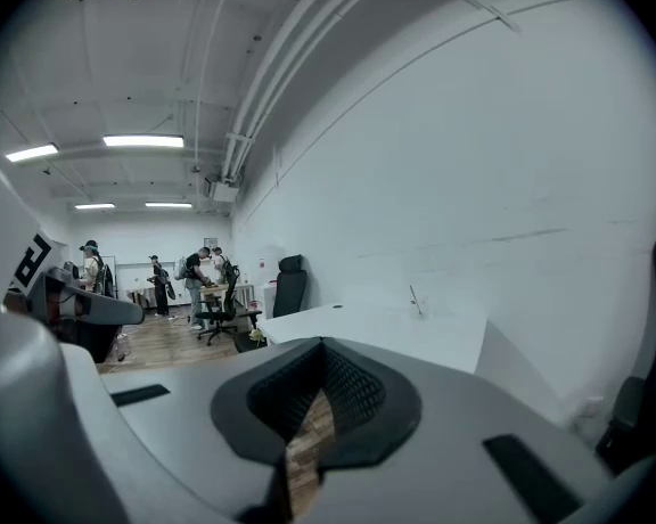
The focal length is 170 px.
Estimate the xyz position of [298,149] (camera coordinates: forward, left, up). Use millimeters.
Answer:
(1608, 307, 1185)

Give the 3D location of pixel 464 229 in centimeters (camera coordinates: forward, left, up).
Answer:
(60.3, -56.7, 13.1)

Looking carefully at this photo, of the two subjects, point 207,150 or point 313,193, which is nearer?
point 313,193

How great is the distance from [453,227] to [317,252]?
1.052 meters

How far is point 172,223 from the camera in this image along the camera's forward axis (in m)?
4.487

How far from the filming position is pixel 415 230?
0.783 meters

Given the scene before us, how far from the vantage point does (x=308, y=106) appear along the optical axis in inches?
56.38

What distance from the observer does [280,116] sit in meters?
1.990

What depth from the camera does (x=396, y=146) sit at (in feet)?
2.597

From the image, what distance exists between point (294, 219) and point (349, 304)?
1.103 metres

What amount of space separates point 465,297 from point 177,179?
5.828 meters

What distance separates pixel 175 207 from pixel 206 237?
1495 millimetres

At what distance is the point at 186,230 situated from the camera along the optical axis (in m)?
4.737

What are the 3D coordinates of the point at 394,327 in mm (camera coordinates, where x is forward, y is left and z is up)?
(655, -271, -268)

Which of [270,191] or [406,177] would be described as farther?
[270,191]

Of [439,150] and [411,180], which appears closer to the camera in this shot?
[439,150]

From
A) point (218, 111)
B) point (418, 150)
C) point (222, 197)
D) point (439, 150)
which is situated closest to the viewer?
point (439, 150)

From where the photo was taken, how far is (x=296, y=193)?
1.695 meters

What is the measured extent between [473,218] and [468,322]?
0.420 metres

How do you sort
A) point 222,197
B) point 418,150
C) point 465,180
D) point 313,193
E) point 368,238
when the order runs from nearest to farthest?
point 465,180 → point 418,150 → point 368,238 → point 313,193 → point 222,197

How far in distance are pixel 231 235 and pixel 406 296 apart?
6.014m

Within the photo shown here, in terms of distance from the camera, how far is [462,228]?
606 millimetres

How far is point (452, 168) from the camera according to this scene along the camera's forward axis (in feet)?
1.960
